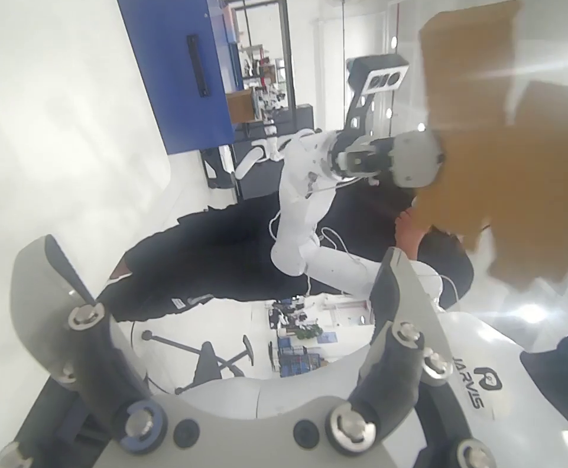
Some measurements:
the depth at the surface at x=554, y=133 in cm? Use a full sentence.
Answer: Measured from the camera, the surface at x=554, y=133 is 20.3 centimeters away.
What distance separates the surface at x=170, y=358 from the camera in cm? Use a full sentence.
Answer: In camera coordinates, the surface at x=170, y=358 has a depth of 190.1 centimeters.
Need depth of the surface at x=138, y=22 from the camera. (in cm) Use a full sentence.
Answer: The depth of the surface at x=138, y=22 is 61.5 centimeters.
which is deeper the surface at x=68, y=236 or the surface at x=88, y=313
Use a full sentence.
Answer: When the surface at x=68, y=236 and the surface at x=88, y=313 are compared by camera distance, the farther is the surface at x=68, y=236.
